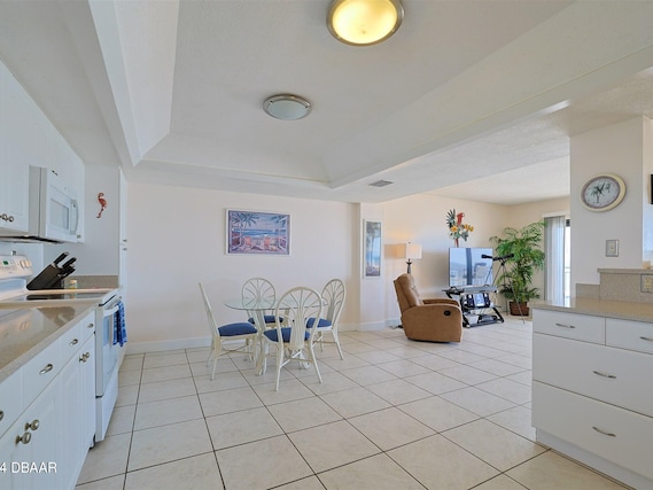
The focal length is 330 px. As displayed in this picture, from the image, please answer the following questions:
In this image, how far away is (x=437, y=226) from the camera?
6787 millimetres

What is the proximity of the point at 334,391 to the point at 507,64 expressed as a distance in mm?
2877

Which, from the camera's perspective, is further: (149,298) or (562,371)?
(149,298)

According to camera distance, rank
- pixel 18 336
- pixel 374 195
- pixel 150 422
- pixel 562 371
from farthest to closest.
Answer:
1. pixel 374 195
2. pixel 150 422
3. pixel 562 371
4. pixel 18 336

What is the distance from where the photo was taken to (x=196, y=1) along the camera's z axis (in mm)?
1671

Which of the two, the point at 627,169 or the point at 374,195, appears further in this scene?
the point at 374,195

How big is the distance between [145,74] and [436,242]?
5.88m

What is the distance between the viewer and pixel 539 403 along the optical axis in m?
2.10

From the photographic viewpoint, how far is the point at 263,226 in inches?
191

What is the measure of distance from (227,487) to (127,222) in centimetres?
341

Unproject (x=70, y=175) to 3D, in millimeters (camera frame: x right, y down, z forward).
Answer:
(-2188, -599, 2845)

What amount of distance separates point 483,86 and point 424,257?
4596mm

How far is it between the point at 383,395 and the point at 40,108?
10.9ft

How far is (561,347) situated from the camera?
6.60 ft

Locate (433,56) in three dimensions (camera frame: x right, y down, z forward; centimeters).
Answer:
(69, -121, 209)

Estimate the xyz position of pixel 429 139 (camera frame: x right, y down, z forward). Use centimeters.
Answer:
(92, -93, 289)

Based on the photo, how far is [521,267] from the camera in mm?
6800

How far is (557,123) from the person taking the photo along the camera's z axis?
2481 millimetres

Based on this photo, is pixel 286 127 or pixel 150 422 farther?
pixel 286 127

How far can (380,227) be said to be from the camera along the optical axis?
229 inches

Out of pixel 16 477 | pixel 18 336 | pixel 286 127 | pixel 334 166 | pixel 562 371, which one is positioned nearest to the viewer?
pixel 16 477

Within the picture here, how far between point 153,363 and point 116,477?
206cm

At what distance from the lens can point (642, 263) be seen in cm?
235
